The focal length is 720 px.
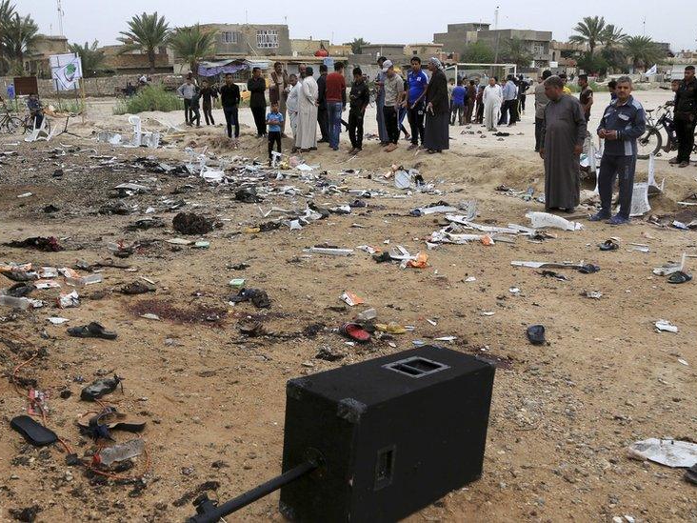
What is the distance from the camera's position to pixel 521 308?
565cm

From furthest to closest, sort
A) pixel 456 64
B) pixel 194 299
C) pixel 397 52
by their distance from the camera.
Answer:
pixel 397 52, pixel 456 64, pixel 194 299

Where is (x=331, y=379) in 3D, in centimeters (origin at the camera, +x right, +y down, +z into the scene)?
(-7, 46, 278)

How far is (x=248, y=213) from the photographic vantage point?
29.9 feet

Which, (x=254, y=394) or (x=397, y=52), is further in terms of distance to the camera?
(x=397, y=52)

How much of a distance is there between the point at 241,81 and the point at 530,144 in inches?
1241

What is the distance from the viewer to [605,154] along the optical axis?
840cm

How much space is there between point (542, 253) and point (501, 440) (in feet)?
13.0

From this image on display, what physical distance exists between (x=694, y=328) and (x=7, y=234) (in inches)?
271

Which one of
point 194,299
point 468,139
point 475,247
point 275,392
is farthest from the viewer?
point 468,139

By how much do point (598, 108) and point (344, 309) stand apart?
71.9ft

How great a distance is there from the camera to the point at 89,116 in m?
25.3

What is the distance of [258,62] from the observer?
44176mm

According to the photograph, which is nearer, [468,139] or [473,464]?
[473,464]

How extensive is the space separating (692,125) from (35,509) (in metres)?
10.6

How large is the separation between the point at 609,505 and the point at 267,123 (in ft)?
44.4

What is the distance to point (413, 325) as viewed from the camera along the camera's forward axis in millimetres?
5239

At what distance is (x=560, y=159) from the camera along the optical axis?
8.79m

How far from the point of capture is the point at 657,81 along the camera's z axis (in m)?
49.5

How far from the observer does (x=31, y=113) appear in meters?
21.0

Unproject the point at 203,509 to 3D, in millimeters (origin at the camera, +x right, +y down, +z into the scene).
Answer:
(-520, 887, 2549)

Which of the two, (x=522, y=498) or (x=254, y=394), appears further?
(x=254, y=394)

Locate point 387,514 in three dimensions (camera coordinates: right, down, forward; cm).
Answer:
(15, 97, 276)
